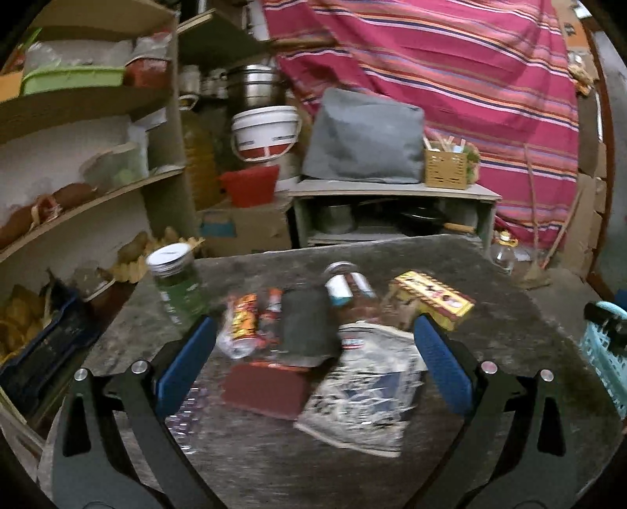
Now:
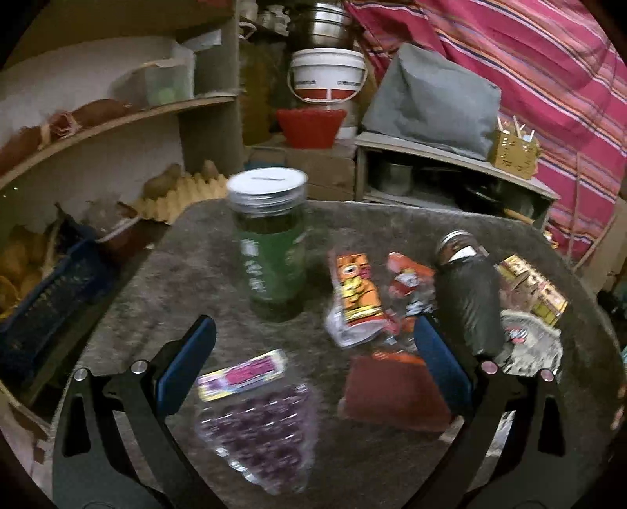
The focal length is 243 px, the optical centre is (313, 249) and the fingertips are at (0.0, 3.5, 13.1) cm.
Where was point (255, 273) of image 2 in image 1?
[172, 312]
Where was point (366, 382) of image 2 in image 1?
[239, 380]
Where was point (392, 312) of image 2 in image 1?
[262, 332]
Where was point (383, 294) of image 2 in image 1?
[260, 320]
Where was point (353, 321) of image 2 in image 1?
[234, 340]
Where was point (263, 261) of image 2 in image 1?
[173, 304]
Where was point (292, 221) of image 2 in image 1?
[185, 276]
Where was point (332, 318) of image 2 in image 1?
[222, 339]
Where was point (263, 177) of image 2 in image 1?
[166, 252]
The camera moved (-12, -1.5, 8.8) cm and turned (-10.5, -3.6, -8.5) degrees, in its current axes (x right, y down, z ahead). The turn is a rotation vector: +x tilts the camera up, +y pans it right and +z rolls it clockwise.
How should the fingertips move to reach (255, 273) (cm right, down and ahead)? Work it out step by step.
Same point in image 1: (172, 312)
Lens distortion: too large to triangulate
Depth by eye ≈ 18.8 cm
Right of the camera = (x - centre x) · depth / focal length = (255 - 313) · 18.8 / 243 = -4.5 cm
Down from the camera = (y - centre y) · depth / focal length = (273 - 249) · 18.8 / 243 = 1.9 cm
Offset = (right, down, depth) - fingertips = (-4.5, 1.9, 18.8) - (0.0, 3.5, 13.1) = (-4.5, -1.6, 5.7) cm
Between the fingers? no
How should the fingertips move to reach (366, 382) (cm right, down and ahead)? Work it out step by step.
Same point in image 1: (239, 380)
Lens distortion: too large to triangulate
Depth by eye ≈ 15.8 cm
Right of the camera ≈ 3.9 cm
Down from the camera ≈ 9.9 cm
Offset = (right, down, depth) - fingertips = (3.9, 9.9, 15.8) - (0.0, 3.5, 13.1) = (3.9, 6.4, 2.7) cm
Between the fingers? no
